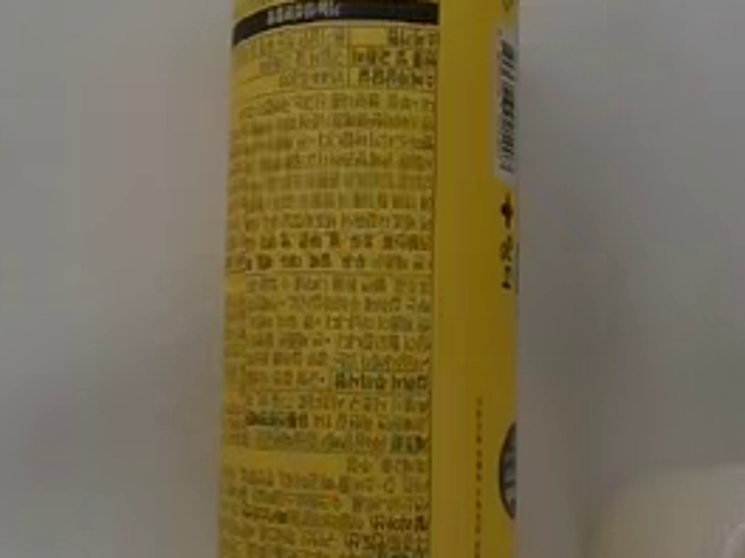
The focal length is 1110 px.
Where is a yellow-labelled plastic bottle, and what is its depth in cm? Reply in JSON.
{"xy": [368, 438], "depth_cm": 20.9}
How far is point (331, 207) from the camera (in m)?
0.21
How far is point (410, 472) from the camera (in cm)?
21.0
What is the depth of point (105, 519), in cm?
25.9
